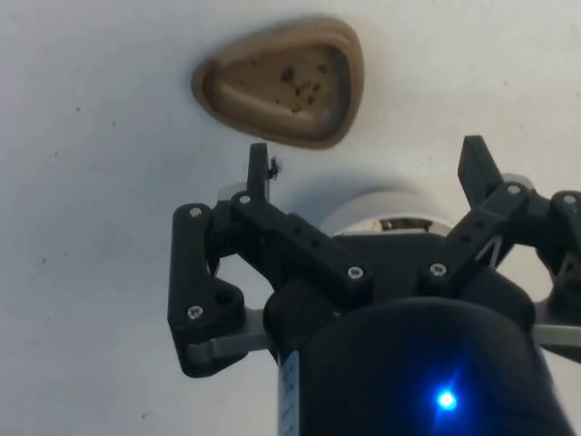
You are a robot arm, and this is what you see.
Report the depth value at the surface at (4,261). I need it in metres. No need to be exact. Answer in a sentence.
Relative to the camera, the surface at (4,261) sits at a depth of 0.41 m.
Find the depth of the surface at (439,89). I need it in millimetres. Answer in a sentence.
The surface at (439,89) appears at a camera distance of 336 mm.
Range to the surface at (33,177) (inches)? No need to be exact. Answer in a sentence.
Relative to the camera, the surface at (33,177) sits at a depth of 14 in.
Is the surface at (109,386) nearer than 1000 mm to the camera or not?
Yes.
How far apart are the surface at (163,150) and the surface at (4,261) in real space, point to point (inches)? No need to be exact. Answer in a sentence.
Going straight from the surface at (163,150) to the surface at (4,261) covers 6 in.
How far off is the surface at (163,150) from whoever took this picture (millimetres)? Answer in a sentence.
The surface at (163,150) sits 354 mm from the camera.
